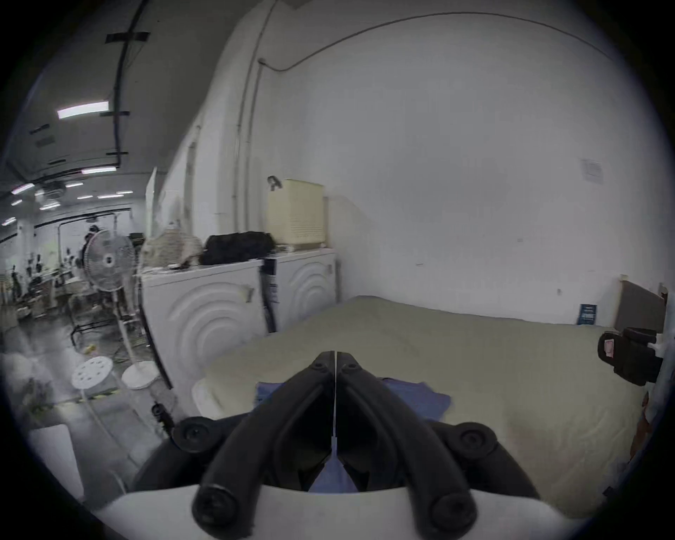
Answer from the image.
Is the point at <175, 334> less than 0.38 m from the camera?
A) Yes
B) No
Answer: B)
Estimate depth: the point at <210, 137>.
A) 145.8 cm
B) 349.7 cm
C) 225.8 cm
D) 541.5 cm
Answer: A)
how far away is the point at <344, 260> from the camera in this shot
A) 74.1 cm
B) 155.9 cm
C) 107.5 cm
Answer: B)
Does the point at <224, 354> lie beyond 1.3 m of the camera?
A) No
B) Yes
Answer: A)
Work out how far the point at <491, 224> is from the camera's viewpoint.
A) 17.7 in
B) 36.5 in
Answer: B)
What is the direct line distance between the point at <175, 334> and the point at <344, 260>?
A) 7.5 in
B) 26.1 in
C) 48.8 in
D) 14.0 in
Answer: C)
